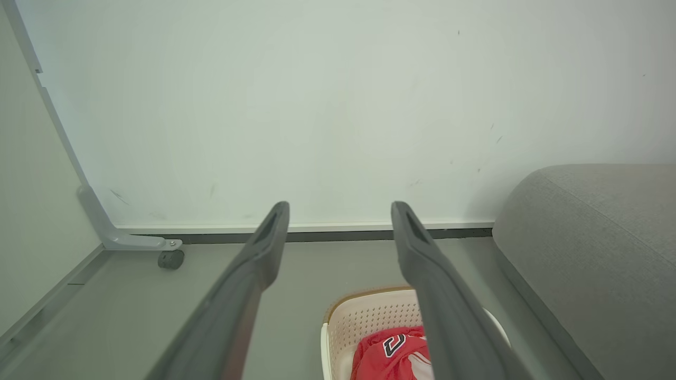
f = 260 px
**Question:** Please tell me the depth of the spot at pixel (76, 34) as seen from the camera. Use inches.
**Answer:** 21.6

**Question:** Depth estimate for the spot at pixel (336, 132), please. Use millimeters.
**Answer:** 696

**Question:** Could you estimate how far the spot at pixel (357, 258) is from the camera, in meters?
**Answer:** 0.746

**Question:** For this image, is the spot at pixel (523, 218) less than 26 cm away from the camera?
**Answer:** no

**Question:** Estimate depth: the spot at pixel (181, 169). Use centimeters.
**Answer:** 73.7

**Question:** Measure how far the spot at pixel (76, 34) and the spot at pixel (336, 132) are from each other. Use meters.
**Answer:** 0.657

